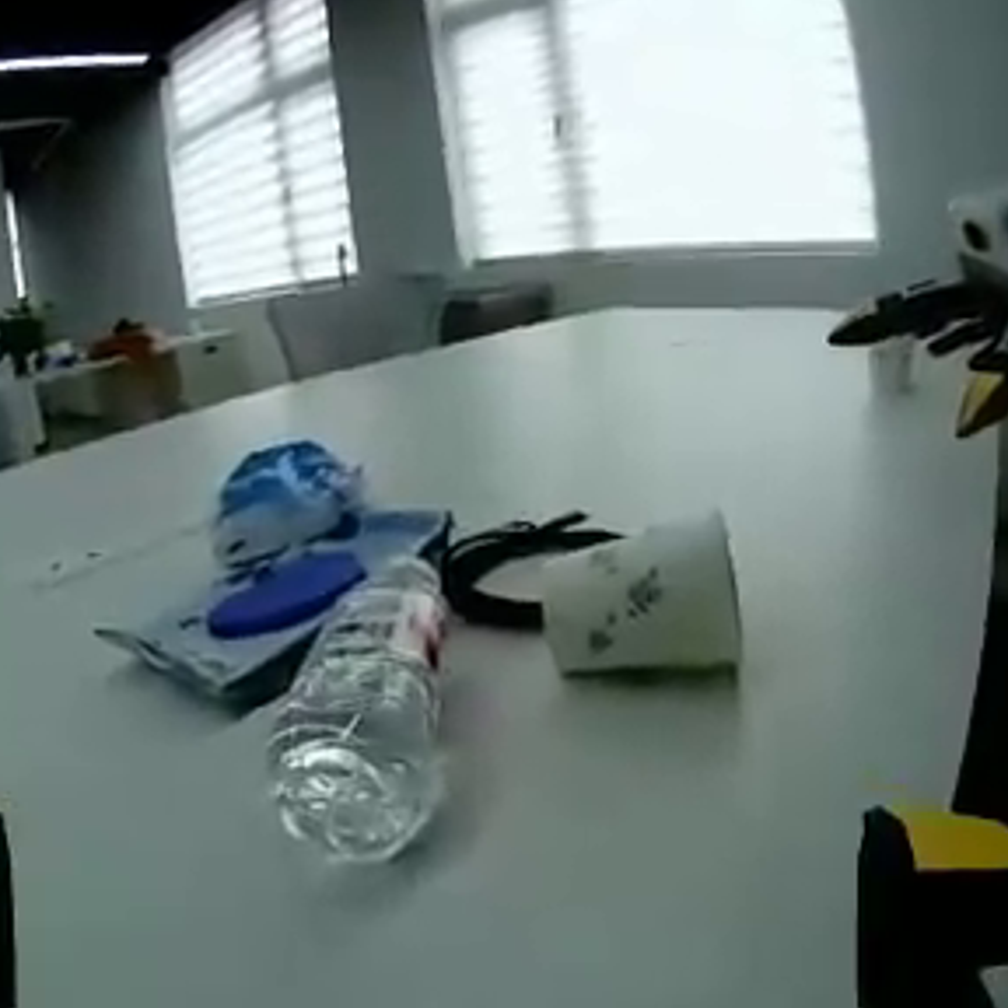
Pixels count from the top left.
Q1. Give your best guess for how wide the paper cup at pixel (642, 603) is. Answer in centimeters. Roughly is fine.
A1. approximately 6cm

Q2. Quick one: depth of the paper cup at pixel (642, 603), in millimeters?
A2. approximately 303mm

